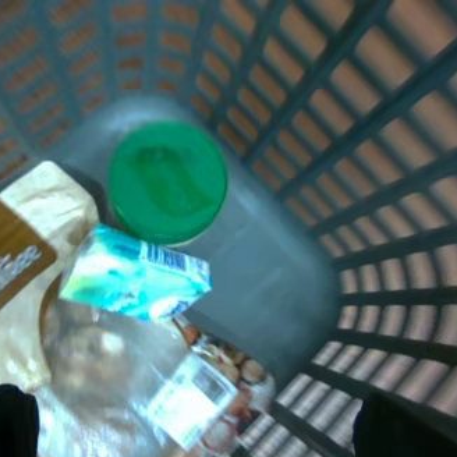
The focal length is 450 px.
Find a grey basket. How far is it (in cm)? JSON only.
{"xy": [421, 120], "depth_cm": 19.7}
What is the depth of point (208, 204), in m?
0.253
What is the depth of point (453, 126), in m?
0.187
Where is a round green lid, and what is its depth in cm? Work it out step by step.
Pixel: (167, 181)
Edges: (167, 123), (167, 243)
Span in pixels = 243 − 123 = 120 px
True span ≈ 6.8 cm
Depth = focal length × true span / span in pixels = 450 × 6.8 / 120 = 25.5 cm
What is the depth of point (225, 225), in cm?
33.6
